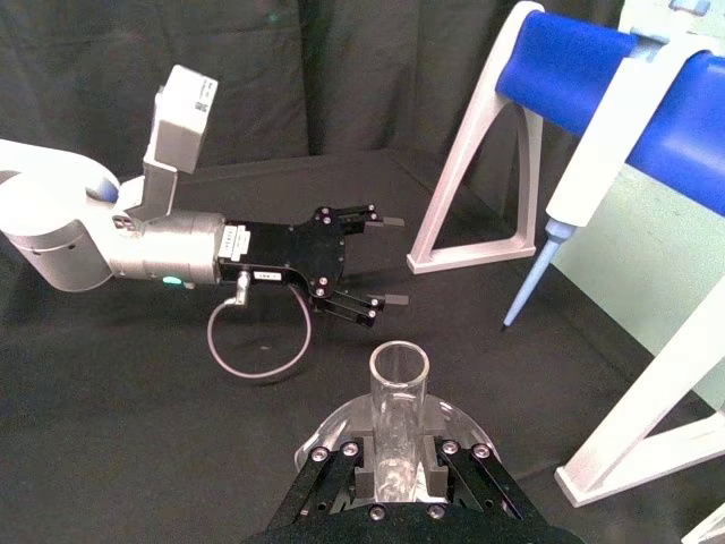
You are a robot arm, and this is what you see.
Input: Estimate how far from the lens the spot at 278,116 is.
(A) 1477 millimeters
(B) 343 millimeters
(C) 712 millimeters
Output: (C)
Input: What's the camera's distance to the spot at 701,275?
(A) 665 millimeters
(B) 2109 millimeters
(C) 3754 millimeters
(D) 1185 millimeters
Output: (A)
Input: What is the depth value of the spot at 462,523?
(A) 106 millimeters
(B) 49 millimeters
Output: (A)
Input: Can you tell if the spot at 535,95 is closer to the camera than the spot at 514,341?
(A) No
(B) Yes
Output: (B)
